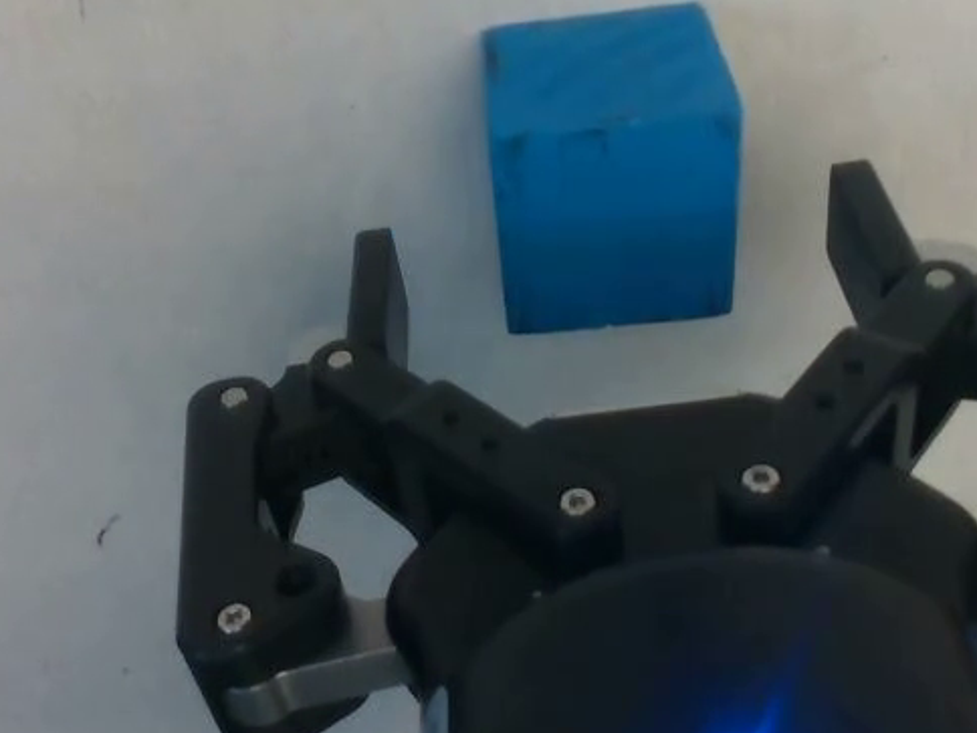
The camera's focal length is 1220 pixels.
### How far off is the blue cube at <612, 164> from whoever took this picture, in cm?
23.6 centimeters

### Would you mind estimating how wide the blue cube at <612, 164> is, in cm?
4.7 centimeters

### What is the longest measurement of the blue cube at <612, 164>, in cm?
6.6 centimeters

